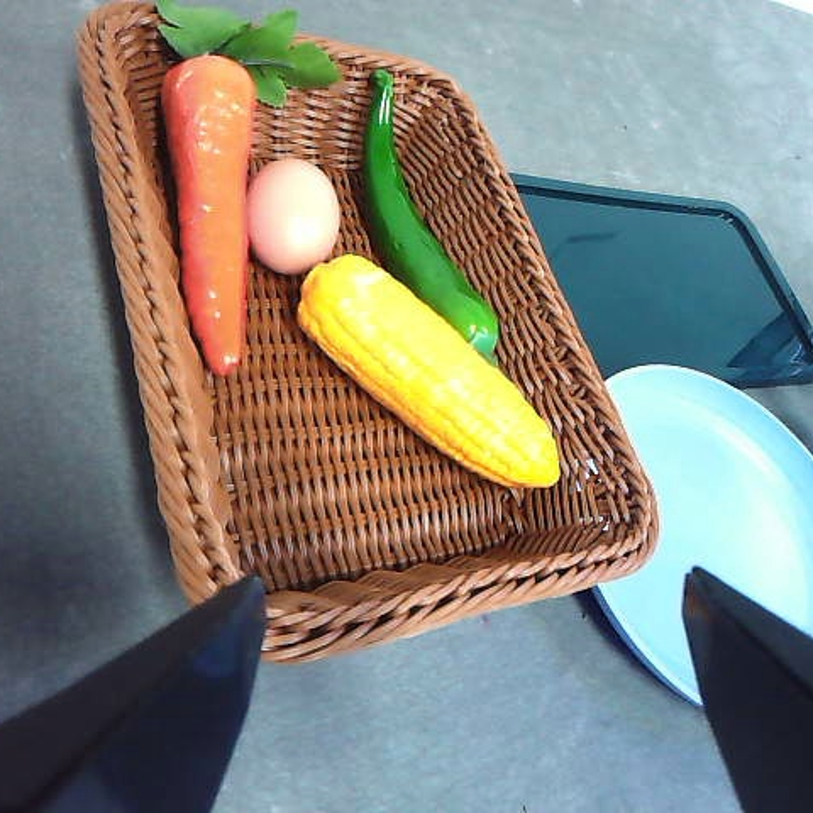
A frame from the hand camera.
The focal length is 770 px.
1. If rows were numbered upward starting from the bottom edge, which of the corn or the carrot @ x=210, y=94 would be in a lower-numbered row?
the corn
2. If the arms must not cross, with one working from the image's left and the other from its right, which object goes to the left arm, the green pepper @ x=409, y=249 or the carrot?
the carrot
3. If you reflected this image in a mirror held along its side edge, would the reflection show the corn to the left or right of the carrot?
left
